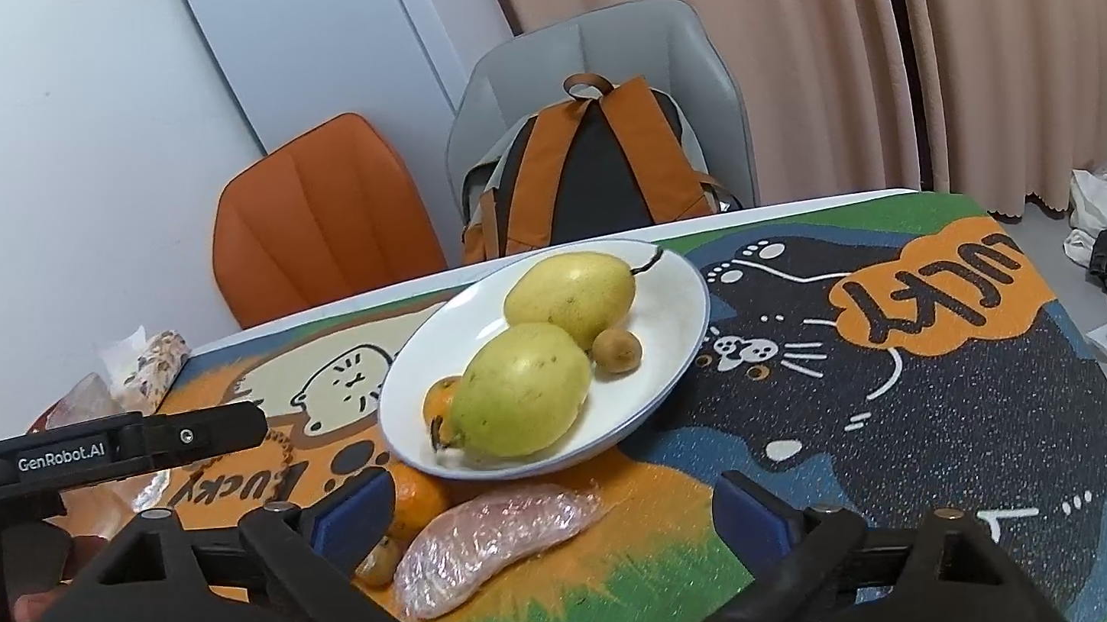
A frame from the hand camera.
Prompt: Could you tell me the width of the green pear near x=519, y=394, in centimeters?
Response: 6.0 cm

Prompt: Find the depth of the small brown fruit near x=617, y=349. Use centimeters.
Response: 31.8 cm

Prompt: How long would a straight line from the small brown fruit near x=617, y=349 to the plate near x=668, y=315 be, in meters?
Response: 0.039 m

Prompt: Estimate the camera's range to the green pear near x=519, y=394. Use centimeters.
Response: 27.1 cm

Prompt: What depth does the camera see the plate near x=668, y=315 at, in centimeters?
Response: 32.8 cm

